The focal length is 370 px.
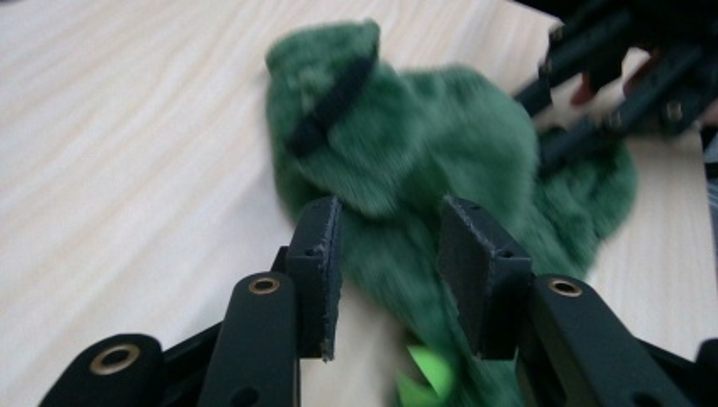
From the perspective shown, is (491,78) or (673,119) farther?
(491,78)

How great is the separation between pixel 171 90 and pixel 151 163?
5.9 centimetres

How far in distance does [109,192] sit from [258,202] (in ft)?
0.25

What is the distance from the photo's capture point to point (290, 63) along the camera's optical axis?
0.22 m

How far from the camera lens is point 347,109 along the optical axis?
16.7 cm

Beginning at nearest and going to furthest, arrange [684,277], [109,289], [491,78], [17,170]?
[109,289] → [17,170] → [684,277] → [491,78]

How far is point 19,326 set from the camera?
153mm

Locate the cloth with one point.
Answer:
(407, 153)

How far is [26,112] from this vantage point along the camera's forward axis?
0.21 m

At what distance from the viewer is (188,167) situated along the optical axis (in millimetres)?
205

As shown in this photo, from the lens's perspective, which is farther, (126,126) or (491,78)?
(491,78)

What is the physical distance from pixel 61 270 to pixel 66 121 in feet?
0.31

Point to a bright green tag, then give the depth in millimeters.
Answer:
[427, 375], 141 millimeters

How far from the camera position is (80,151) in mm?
201

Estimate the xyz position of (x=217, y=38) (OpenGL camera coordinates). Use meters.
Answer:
(-0.103, 0.121, -0.267)

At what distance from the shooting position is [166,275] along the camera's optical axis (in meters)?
0.17

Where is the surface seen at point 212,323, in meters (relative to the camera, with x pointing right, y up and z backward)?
(-0.066, -0.053, -0.164)

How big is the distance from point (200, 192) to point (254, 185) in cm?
2.9

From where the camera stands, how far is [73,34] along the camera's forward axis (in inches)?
9.77
